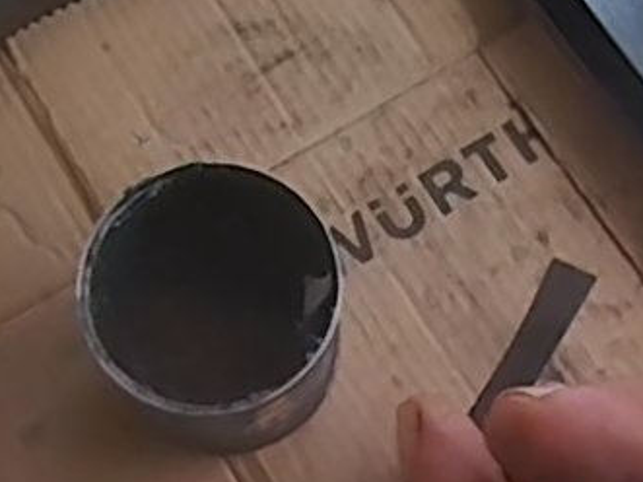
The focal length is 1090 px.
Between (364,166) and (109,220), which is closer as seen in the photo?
(109,220)

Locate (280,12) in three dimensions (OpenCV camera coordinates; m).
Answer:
(-0.020, -0.115, 0.549)

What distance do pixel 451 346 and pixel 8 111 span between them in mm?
244

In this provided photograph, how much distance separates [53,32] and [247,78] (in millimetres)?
99

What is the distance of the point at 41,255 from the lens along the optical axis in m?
0.521

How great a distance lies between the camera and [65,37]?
1.781 feet

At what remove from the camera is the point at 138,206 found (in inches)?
17.04

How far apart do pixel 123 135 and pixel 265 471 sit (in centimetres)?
17.5

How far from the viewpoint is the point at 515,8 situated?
54.9 cm

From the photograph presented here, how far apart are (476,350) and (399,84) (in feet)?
0.455

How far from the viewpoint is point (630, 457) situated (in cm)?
15.2

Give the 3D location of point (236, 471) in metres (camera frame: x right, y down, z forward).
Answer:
(-0.038, 0.103, 0.489)

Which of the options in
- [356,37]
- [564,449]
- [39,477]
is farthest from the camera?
[356,37]

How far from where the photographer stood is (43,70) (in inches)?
21.17

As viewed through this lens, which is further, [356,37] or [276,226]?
[356,37]

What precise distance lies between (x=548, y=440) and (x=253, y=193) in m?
0.290

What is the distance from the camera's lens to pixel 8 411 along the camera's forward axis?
0.498 metres

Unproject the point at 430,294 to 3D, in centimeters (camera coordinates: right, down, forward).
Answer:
(5.1, 2.5, 51.1)

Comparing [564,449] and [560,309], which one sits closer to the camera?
[564,449]

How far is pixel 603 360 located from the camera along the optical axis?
0.499m

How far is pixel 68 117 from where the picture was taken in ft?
1.746

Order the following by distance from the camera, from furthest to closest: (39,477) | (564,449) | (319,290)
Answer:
(39,477), (319,290), (564,449)
